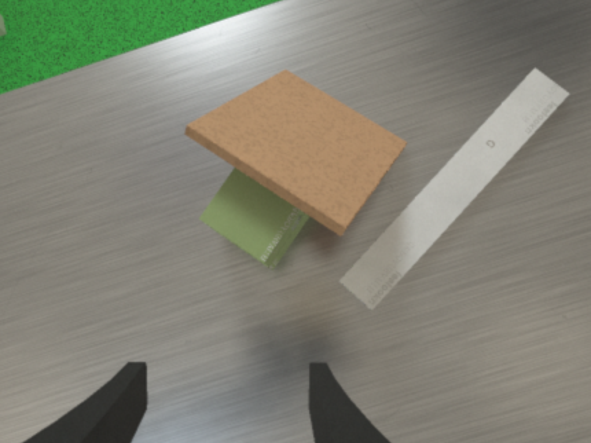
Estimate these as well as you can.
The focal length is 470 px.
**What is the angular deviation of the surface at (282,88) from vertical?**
approx. 47°

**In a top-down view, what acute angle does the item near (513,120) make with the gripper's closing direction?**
approx. 47°

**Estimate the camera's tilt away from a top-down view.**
approx. 10°

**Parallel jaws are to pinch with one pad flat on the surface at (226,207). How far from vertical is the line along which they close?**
approx. 0°

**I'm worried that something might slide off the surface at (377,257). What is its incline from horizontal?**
approx. 0°

